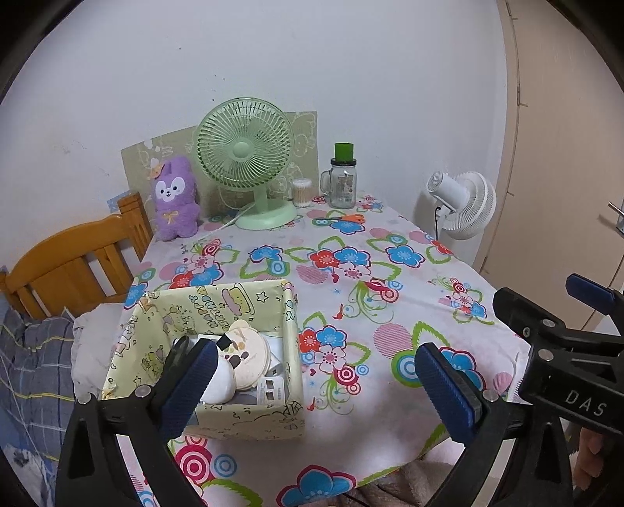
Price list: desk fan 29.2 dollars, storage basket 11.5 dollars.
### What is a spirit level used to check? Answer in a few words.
Whether a surface is level or plumb

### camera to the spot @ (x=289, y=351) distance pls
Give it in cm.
19.6 cm

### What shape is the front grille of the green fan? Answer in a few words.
It is round.

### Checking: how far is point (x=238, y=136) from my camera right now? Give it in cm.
40.6 cm

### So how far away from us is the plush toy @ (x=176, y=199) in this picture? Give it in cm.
52.1 cm

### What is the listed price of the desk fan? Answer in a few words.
29.2 dollars

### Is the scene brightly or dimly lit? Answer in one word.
Brightly

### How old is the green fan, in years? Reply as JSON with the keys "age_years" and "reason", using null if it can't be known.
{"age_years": null, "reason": "The photo doesn't show how old the fan is."}

